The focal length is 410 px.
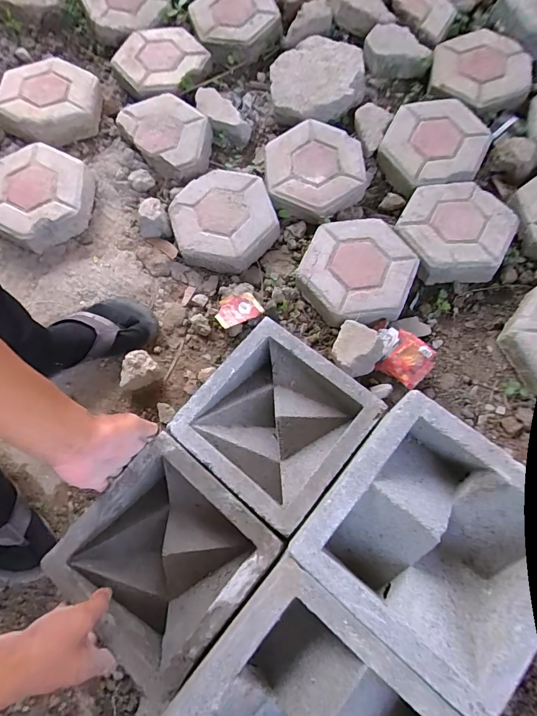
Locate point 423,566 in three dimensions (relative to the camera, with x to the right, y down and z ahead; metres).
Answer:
(0.148, 0.200, 0.392)

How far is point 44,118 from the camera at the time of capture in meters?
0.827

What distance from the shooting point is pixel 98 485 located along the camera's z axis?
1.534ft

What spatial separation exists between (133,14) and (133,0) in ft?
0.117

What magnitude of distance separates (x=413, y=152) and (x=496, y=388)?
0.503m

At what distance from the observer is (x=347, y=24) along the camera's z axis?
98.7 centimetres

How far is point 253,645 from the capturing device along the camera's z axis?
345 mm

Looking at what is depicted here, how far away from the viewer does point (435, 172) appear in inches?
32.73

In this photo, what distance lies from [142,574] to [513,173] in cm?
99.6

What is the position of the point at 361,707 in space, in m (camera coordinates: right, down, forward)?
(0.078, 0.291, 0.340)

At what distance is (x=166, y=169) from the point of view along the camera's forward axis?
0.848 metres

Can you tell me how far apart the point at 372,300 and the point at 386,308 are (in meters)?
0.026

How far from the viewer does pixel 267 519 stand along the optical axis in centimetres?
46.5

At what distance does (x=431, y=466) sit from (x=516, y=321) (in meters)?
0.411

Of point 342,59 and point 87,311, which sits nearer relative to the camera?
point 87,311

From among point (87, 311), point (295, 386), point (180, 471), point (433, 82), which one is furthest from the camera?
point (433, 82)

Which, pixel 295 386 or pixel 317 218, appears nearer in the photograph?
pixel 295 386

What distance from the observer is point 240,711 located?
1.121ft

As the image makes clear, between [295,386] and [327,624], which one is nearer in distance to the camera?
[327,624]

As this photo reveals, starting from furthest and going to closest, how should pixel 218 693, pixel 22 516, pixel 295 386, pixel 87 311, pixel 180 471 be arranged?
pixel 87 311 > pixel 22 516 > pixel 295 386 > pixel 180 471 > pixel 218 693

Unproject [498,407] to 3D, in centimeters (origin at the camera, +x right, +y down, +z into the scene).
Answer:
(39.1, 8.4, 69.4)

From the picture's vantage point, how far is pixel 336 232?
769 millimetres

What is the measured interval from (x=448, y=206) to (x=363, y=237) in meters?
0.187
